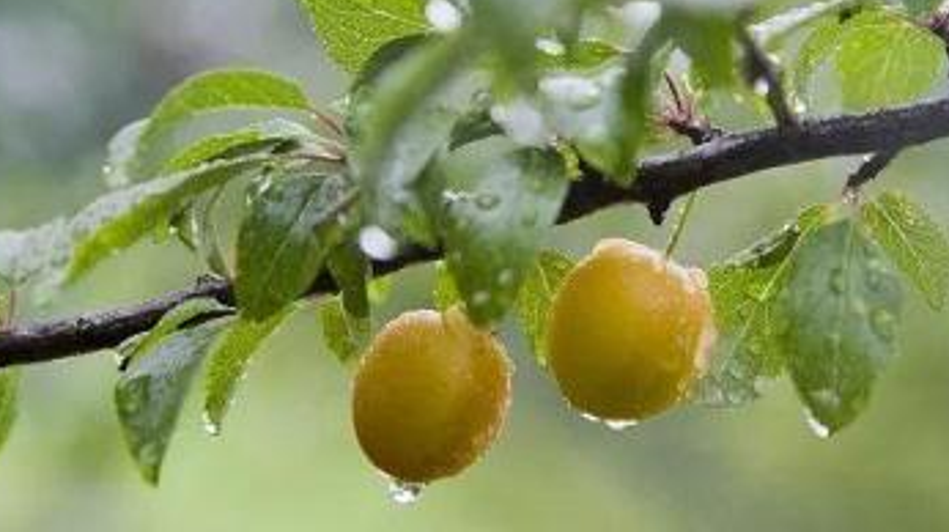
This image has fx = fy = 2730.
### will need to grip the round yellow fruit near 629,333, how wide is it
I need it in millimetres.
about 29 mm

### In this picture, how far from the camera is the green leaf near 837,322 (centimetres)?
about 47.2 cm

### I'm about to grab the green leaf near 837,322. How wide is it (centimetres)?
about 1.9 cm

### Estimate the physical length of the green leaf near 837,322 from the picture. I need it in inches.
about 1.4 in

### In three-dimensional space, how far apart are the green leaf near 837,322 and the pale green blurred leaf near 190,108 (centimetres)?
about 12.1 cm

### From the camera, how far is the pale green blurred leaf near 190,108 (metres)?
about 0.487 m

